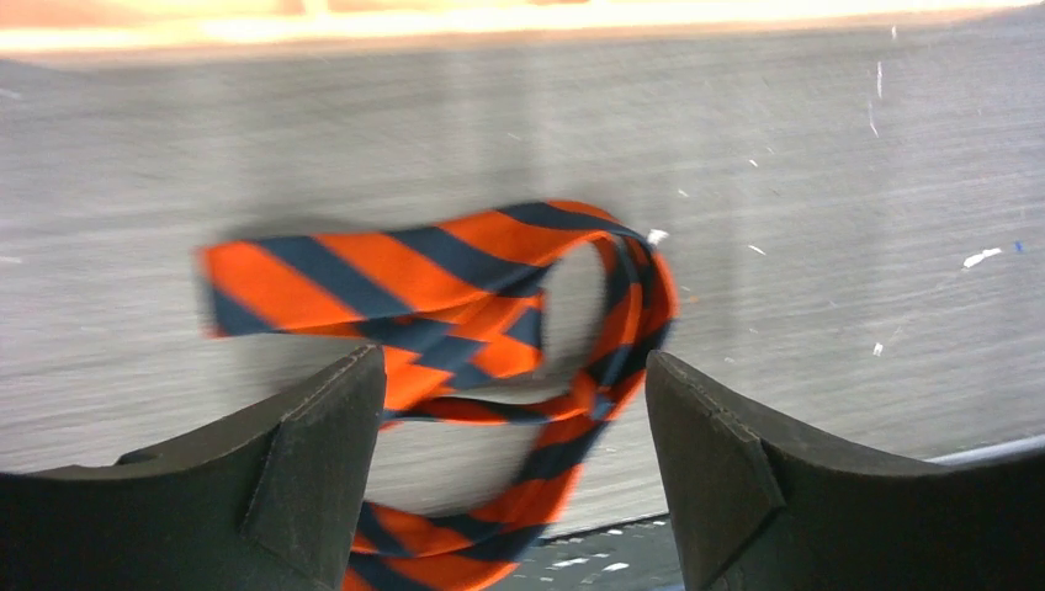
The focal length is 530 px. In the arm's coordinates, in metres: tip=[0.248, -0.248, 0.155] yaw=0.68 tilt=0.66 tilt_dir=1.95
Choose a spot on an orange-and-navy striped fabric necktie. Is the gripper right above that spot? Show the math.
Orange-and-navy striped fabric necktie: at (429, 289)
Where the gripper would land: (465, 279)
Offset right in the picture ≈ -0.017 m
Offset up in the picture ≈ -0.005 m
Picture right, in the arm's axes = (cos(yaw), sin(yaw)) = (cos(0.68), sin(0.68)) = (0.778, 0.629)
Picture up, in the arm's axes = (-sin(yaw), cos(yaw)) = (-0.629, 0.778)
Move = offset right × picture right + offset up × picture up = -0.017 × (0.778, 0.629) + (-0.005) × (-0.629, 0.778) = (-0.010, -0.015) m
Target = tip + move = (0.248, -0.248) + (-0.010, -0.015) = (0.238, -0.263) m
Length of the move = √((-0.010)² + (-0.015)²) = 0.018 m
Lined up (within 0.02 m)? 0.018 < 0.02, so yes
